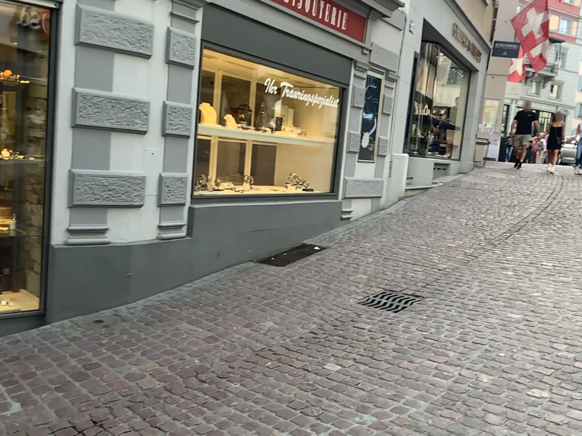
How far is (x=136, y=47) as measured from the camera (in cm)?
459

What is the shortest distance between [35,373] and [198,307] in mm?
1330

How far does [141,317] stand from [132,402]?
131 cm

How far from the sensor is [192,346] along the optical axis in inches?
157

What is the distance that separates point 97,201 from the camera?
179 inches

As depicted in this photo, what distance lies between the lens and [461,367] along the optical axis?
3.60 metres

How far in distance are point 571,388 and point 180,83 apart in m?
3.54

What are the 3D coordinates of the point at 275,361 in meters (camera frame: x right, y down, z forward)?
(-0.09, 0.85, 3.74)

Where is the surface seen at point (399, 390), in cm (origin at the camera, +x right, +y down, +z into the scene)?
(57, 91, 329)

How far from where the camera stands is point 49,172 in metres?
4.44

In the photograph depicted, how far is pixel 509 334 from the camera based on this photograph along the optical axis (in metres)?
4.20

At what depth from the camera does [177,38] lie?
4.95m

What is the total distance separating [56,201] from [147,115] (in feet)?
3.04

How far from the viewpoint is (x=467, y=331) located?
167 inches

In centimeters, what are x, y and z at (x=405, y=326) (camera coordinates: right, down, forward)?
(80, 75, 437)

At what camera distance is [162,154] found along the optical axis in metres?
4.96

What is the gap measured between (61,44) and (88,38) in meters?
0.18
